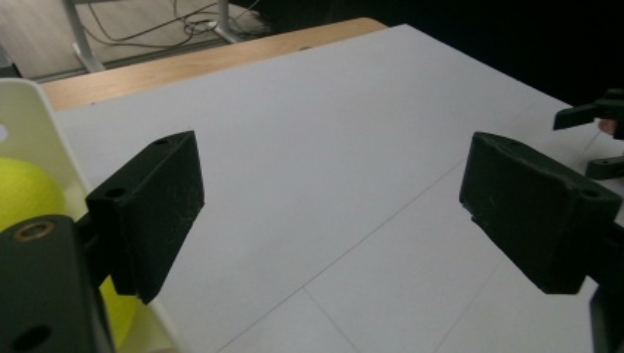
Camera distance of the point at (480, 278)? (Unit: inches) Roughly 10 in.
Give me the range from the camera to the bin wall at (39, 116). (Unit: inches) Roughly 8 in.
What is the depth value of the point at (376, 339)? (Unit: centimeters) Roughly 21 cm.
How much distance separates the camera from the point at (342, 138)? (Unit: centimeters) Roughly 37 cm.
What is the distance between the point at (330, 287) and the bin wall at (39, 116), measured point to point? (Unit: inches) Roughly 9 in.
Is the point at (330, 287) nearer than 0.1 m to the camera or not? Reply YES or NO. NO.
